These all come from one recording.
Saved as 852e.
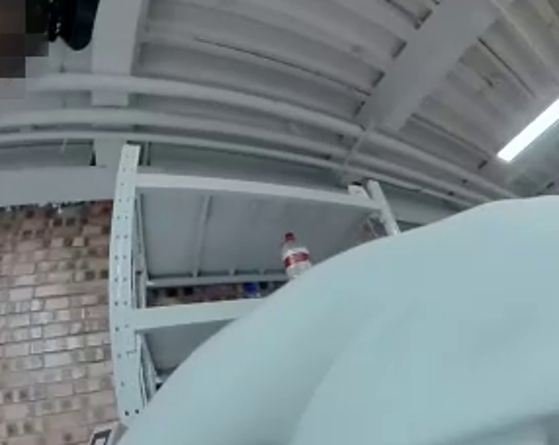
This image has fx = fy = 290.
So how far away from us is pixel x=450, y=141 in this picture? Looks like 8.5 feet.
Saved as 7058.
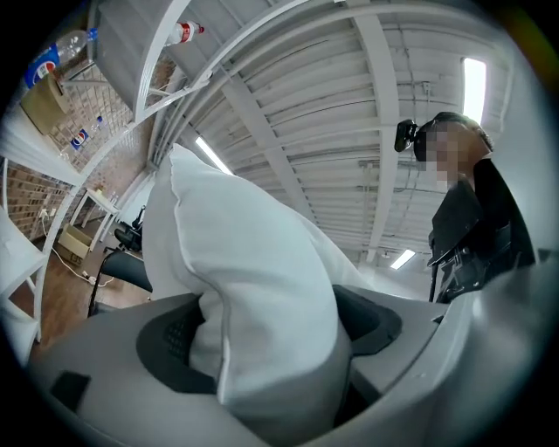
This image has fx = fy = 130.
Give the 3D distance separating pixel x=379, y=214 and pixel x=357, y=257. They're about 9.1 feet apart.
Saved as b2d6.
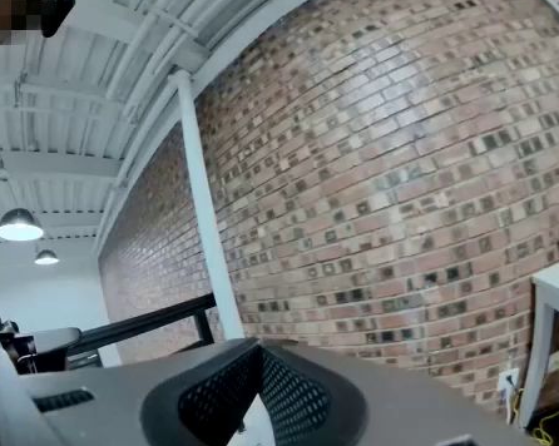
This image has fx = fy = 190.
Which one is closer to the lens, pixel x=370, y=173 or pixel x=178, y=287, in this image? Pixel x=370, y=173 is nearer the lens.
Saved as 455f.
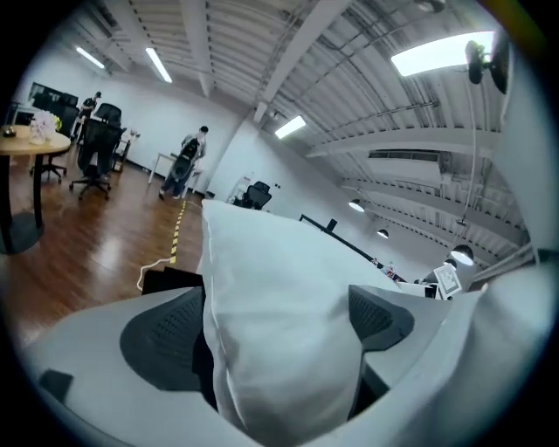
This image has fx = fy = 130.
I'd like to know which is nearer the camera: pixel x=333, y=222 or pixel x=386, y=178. I'd say pixel x=386, y=178.
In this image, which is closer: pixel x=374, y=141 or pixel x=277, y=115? Pixel x=374, y=141 sits closer.
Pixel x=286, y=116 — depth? About 9.4 feet.
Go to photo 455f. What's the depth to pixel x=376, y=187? Roughly 11.5 feet.
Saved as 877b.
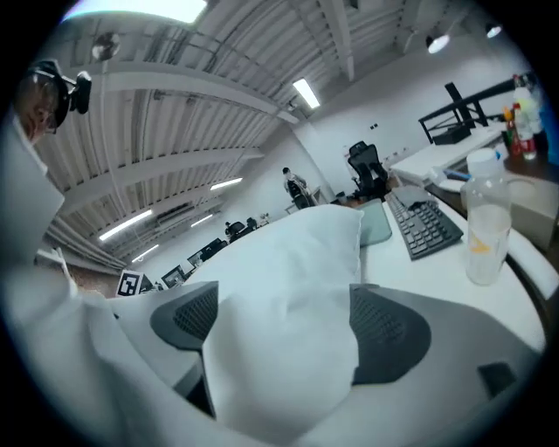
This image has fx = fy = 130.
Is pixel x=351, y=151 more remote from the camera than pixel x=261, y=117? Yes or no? no
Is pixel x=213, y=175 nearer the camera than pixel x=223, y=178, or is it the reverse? Pixel x=213, y=175.
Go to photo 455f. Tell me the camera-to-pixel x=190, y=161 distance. Close to 7.2 feet.
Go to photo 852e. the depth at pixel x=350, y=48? Close to 6.0 feet.
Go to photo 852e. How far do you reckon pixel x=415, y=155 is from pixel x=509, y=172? Straight line: 4.8 feet.
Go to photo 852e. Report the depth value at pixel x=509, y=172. Pixel x=509, y=172 sits about 8.4 feet away.
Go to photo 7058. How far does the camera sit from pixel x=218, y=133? Estimated at 7.4 feet.
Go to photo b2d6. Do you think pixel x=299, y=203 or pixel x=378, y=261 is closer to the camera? That's pixel x=378, y=261.
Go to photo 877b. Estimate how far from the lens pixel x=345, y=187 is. About 12.0 feet from the camera.
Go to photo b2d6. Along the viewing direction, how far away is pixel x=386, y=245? That's 2.0 feet.
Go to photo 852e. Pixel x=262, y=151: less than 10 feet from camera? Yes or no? yes
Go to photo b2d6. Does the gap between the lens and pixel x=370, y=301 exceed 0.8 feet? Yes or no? yes
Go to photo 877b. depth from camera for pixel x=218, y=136 Around 8.3 feet.
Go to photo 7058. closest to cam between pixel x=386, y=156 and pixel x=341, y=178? Pixel x=386, y=156 is in front.
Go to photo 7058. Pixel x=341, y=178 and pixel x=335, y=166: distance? I'd say 0.9 feet.
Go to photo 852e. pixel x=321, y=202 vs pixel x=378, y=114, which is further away Pixel x=378, y=114 is more distant.
